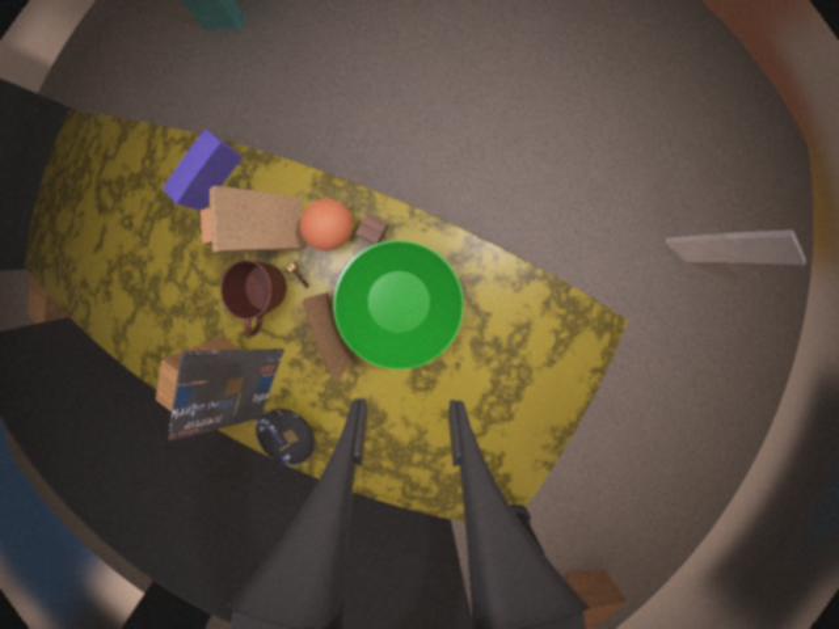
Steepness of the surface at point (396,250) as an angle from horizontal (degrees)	59
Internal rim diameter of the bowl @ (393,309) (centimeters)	16.9
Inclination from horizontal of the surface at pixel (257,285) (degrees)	0
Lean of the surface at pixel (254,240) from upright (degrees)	26
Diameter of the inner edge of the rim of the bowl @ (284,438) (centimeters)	10.5
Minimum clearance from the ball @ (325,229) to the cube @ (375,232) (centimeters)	0.7
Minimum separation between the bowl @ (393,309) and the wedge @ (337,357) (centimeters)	1.2
